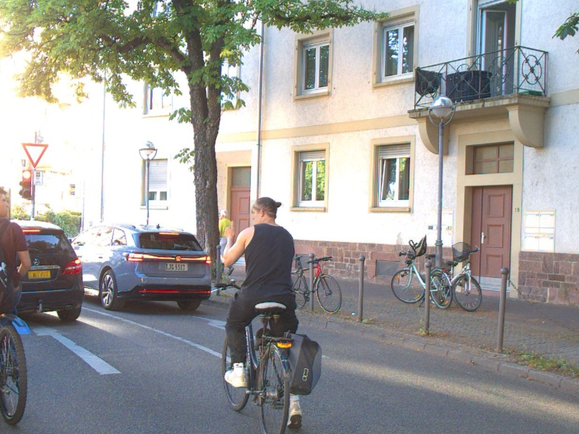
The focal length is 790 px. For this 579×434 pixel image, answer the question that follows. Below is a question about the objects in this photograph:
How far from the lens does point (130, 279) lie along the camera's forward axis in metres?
13.6

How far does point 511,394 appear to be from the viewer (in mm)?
7867

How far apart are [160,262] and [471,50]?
8.94m

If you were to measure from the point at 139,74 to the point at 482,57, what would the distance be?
940 cm

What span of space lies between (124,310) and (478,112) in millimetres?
8636

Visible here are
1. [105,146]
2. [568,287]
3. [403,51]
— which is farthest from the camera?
[105,146]

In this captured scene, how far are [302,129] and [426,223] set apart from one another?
513 centimetres

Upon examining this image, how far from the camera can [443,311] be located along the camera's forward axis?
558 inches

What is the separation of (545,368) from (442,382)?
150 cm

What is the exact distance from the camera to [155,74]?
2181cm

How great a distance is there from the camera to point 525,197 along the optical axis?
1684cm

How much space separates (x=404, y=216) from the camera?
19.7 m

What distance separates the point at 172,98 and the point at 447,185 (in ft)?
36.7

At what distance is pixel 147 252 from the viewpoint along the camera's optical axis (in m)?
13.6

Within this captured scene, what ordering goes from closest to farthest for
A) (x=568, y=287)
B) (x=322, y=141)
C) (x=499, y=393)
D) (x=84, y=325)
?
(x=499, y=393)
(x=84, y=325)
(x=568, y=287)
(x=322, y=141)

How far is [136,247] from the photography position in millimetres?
13816

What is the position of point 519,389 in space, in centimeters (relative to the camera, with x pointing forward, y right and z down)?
(810, 232, 166)

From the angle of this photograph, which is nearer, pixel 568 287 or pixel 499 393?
pixel 499 393

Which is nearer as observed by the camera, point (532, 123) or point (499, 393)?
point (499, 393)

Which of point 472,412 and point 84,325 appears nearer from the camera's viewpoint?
point 472,412

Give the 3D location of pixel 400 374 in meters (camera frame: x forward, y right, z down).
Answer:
(8.68, 1.21, 1.64)

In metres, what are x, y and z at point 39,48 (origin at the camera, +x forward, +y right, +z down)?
(20.94, -6.72, -4.33)

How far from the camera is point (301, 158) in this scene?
2281 cm
